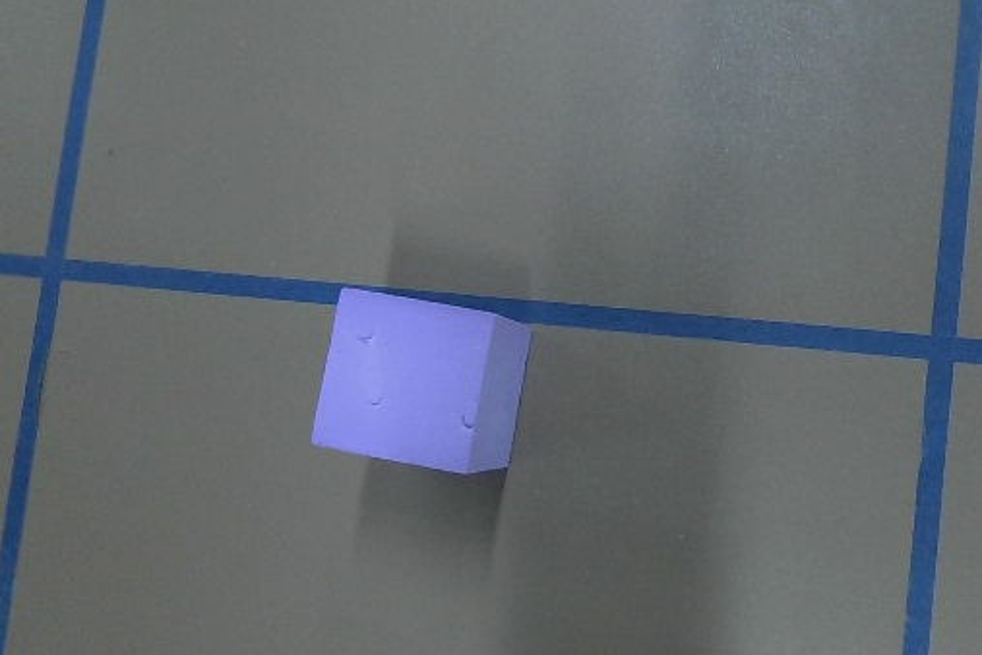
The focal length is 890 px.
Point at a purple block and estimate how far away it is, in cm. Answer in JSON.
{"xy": [423, 374], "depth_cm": 33.1}
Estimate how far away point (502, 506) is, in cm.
38.5
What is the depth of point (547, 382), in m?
0.39
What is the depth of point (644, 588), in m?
0.38
